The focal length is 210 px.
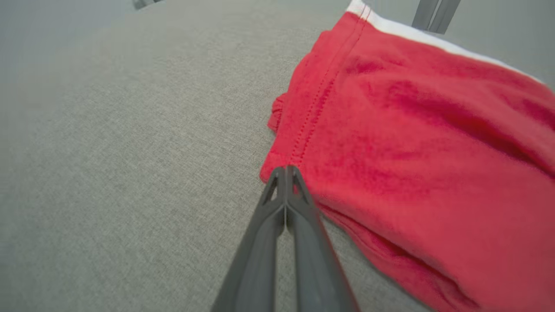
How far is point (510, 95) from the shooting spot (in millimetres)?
112

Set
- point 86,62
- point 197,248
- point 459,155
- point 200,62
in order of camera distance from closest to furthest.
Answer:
1. point 459,155
2. point 197,248
3. point 200,62
4. point 86,62

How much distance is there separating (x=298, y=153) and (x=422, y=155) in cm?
6.1

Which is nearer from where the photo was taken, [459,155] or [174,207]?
[459,155]

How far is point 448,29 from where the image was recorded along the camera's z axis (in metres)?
0.460

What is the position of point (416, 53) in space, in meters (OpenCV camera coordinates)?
(0.089, -0.065, 0.134)

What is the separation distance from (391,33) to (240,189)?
6.01 inches

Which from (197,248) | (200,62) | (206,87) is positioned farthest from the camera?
(200,62)

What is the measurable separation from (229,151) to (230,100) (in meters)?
0.057

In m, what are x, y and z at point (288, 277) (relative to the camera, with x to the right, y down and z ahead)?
(0.006, 0.066, 0.113)

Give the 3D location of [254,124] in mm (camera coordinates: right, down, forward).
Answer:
(-19, -25, 175)

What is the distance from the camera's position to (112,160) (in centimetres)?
17.5

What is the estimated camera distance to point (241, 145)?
16.5cm

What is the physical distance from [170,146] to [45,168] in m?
0.126

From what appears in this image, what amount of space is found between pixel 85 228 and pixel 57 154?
94 millimetres

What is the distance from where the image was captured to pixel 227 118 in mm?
183

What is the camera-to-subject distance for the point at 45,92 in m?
0.255

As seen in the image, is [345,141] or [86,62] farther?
[86,62]

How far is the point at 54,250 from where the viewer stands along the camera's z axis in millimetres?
145

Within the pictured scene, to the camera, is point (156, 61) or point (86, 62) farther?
point (86, 62)

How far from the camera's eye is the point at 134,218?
0.146 metres

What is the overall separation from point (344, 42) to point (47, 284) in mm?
258

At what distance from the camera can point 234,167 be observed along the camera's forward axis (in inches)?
6.11
